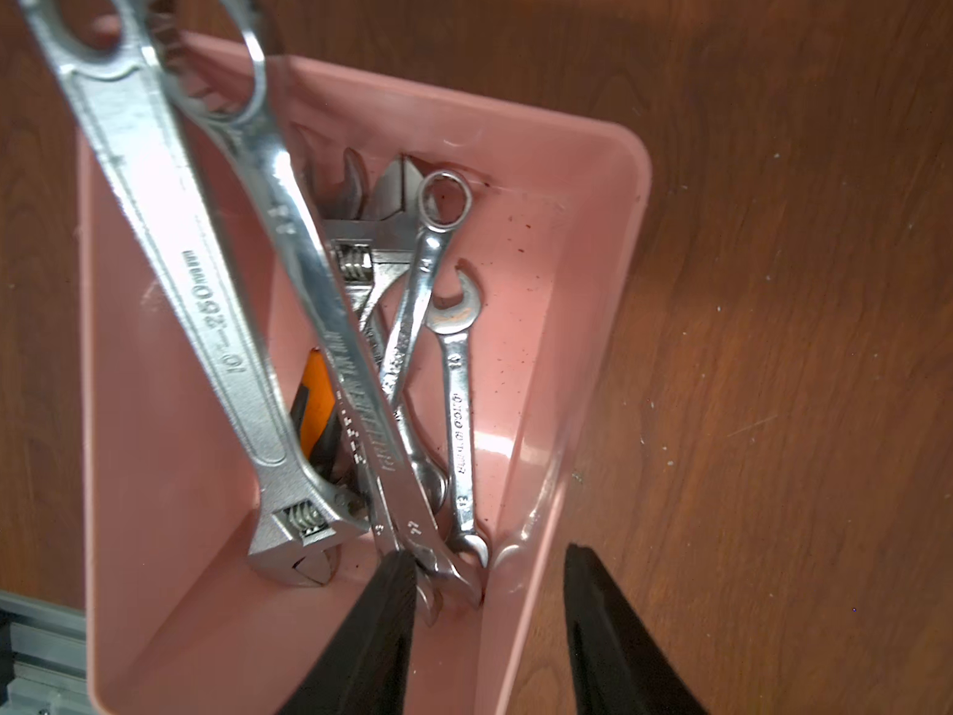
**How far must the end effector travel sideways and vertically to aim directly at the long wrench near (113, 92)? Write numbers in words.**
Left: four inches / up: four inches

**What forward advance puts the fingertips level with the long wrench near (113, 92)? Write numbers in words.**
Two inches

